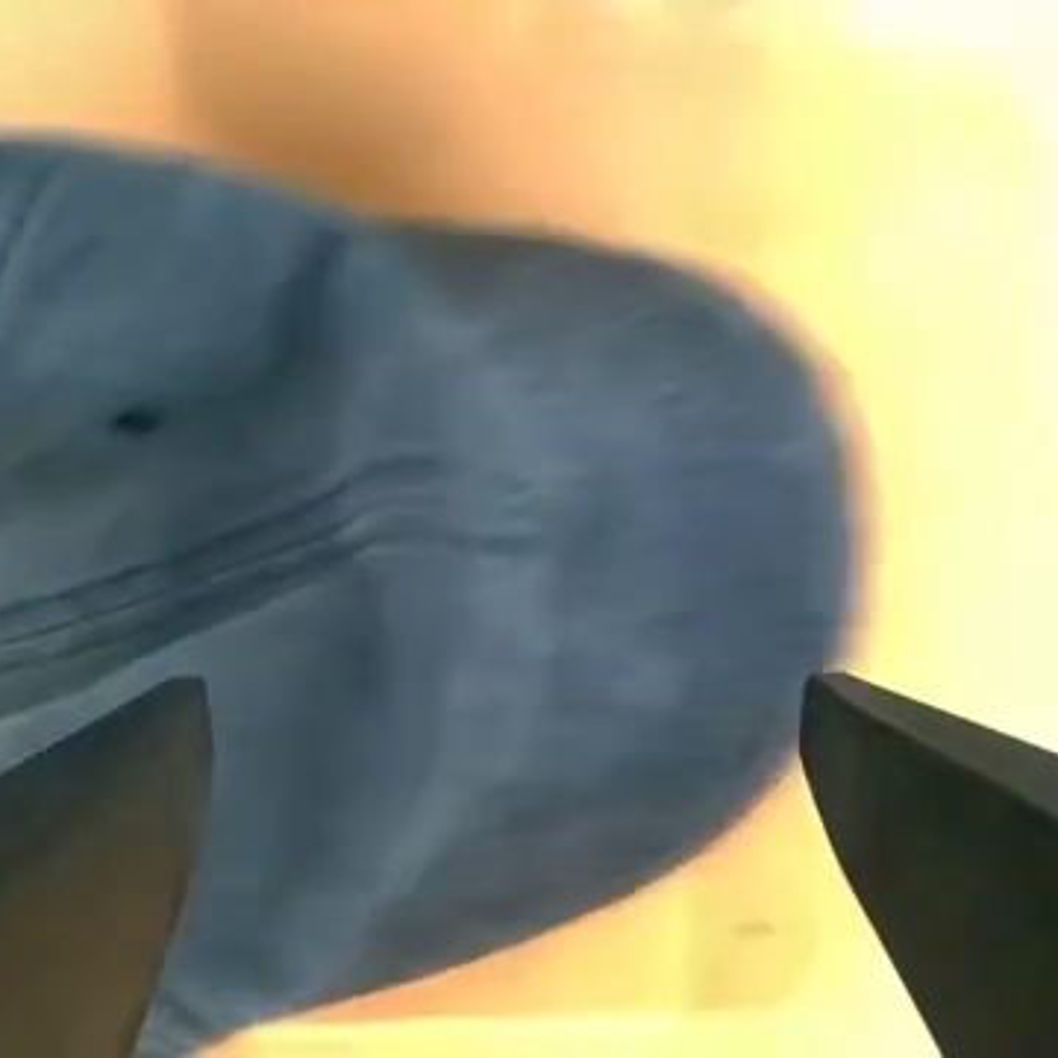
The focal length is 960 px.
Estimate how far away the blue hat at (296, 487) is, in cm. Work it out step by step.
Physical span ≈ 13.9 cm
Edge pixels: (173, 160), (473, 955)
Span in pixels = √((473 - 173)² + (955 - 160)²) = 850 px
Depth = focal length · physical span / span in pixels = 960 · 13.9 / 850 = 15.7 cm
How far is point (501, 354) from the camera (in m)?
0.15
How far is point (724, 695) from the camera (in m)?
0.17
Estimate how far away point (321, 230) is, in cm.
15.3
